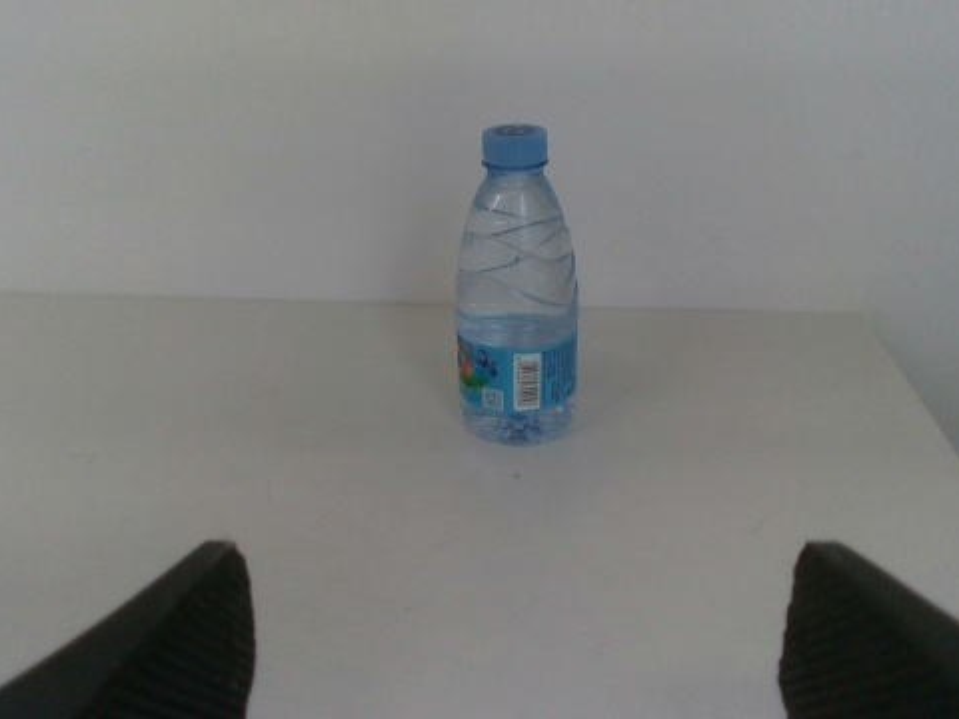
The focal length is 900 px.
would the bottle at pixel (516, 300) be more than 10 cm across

nope

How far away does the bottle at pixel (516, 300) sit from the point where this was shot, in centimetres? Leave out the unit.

45.6

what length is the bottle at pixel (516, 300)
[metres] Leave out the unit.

0.167

